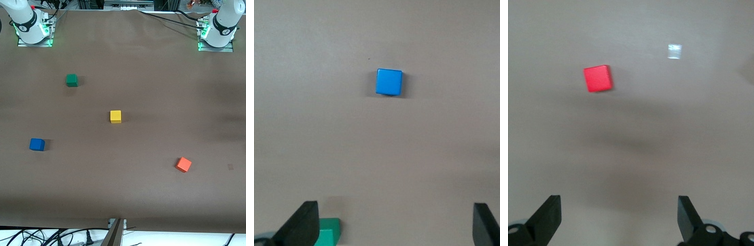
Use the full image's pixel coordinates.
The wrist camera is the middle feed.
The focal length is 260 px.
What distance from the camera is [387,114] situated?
0.589m

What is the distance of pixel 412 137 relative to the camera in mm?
590

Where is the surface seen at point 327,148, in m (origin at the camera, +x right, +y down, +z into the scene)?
(-0.108, 0.057, 0.616)

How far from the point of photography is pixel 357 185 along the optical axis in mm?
621

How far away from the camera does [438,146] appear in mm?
586

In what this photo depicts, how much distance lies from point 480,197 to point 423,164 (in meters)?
0.158

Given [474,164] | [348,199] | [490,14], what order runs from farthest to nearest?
[348,199], [474,164], [490,14]

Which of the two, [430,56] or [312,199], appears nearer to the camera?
[430,56]

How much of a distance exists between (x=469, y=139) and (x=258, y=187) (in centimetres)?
49.3

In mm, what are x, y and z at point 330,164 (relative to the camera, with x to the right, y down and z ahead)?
(-103, 94, 621)

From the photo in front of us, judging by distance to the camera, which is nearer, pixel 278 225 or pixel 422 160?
pixel 422 160

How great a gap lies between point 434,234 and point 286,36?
1.834 feet

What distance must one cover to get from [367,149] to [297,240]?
475 millimetres

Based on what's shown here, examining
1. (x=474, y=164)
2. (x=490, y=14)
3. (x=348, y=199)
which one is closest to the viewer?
(x=490, y=14)

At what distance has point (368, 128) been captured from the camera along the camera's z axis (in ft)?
1.963

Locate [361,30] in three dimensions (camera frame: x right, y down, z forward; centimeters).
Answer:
(-3.2, -19.9, 56.8)

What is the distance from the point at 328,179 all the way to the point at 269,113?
19.5cm

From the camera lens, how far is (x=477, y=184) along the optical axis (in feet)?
1.931

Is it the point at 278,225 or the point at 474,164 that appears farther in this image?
the point at 278,225

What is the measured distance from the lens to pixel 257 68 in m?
0.606

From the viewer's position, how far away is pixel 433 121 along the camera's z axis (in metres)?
0.579

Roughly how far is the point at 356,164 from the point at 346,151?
0.036 m

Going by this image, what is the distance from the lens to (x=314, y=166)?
0.626m
